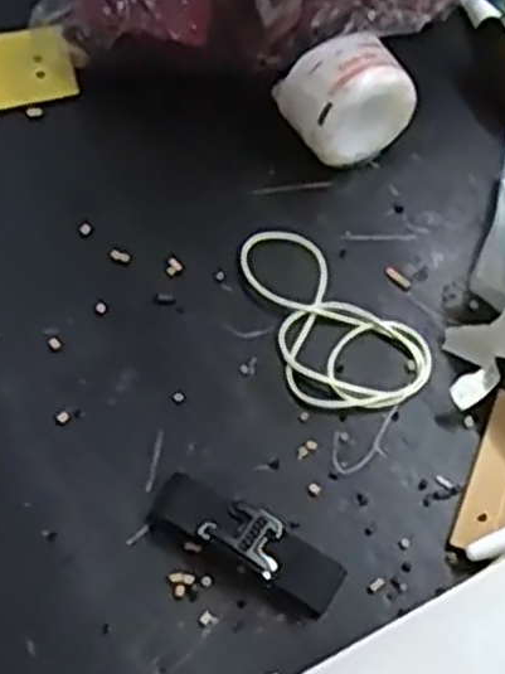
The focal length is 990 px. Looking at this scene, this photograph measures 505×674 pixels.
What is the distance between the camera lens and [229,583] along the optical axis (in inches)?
12.66

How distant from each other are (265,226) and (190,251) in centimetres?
3.0

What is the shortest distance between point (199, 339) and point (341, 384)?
54 millimetres

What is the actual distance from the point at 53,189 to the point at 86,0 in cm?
6.8

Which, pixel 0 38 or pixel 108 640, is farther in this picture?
pixel 0 38

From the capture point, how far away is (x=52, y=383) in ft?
1.152

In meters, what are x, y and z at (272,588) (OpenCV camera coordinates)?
(0.006, 0.083, 0.320)

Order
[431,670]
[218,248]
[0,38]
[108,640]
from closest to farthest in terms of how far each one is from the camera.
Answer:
[431,670]
[108,640]
[218,248]
[0,38]

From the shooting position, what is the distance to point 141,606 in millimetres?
317

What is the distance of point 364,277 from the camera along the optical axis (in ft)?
1.228

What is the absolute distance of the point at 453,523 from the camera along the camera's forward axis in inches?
12.90

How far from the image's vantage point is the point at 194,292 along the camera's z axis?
14.65 inches

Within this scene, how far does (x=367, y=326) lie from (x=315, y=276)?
0.093 feet

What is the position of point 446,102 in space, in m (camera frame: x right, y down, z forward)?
(0.081, -0.096, 0.415)

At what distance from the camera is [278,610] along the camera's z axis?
1.043 feet

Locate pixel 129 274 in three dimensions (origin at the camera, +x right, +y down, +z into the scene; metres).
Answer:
(-0.044, -0.022, 0.373)

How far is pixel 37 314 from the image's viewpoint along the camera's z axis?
36.4 cm

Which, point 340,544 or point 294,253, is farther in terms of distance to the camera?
point 294,253

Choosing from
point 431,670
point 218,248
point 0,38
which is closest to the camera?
point 431,670

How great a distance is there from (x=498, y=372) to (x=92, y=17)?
195mm

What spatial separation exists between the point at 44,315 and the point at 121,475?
66 mm

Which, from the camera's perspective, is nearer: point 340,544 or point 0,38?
point 340,544

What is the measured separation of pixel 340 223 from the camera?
15.18 inches
